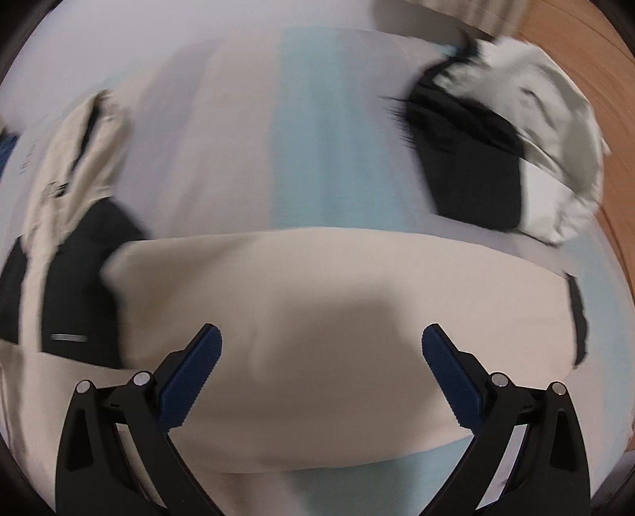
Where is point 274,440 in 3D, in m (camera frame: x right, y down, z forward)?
(-0.030, 0.122, 0.131)

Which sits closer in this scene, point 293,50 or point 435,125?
point 435,125

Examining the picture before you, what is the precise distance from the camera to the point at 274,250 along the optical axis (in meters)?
0.207

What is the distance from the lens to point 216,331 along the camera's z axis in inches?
4.15

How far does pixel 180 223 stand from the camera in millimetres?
230

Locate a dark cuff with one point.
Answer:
(579, 314)

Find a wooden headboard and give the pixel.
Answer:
(599, 58)

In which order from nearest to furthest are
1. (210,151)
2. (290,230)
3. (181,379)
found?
(181,379) → (290,230) → (210,151)

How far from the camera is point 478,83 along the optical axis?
10.33 inches

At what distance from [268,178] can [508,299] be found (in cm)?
28.5

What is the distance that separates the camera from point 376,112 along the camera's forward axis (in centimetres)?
33.8

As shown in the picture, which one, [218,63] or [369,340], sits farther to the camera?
[218,63]

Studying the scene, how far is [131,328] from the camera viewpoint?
143 mm

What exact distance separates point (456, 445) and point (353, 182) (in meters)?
0.286

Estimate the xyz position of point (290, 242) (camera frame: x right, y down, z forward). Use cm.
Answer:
(-2.3, -1.3, 21.1)

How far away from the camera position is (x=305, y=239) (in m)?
0.213

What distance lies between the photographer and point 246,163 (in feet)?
0.883

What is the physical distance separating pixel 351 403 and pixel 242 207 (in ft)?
0.672

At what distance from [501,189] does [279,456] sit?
36.5 cm
